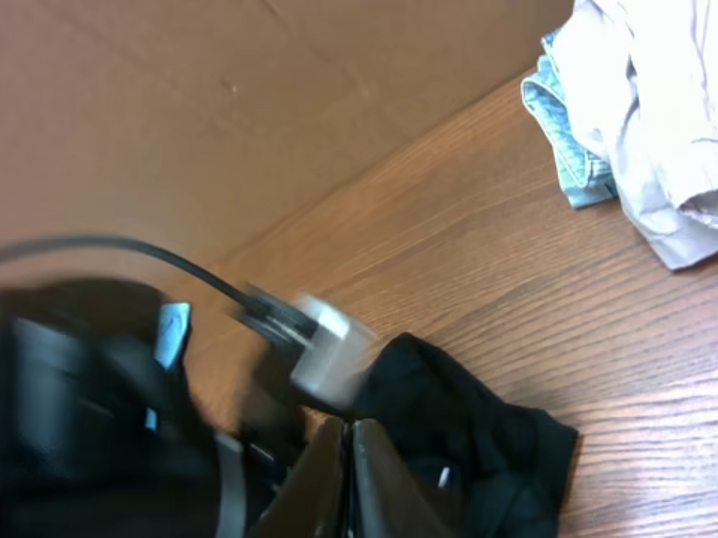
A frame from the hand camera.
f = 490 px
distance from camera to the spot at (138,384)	18 cm
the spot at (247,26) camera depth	47 cm
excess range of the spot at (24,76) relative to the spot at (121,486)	30 cm
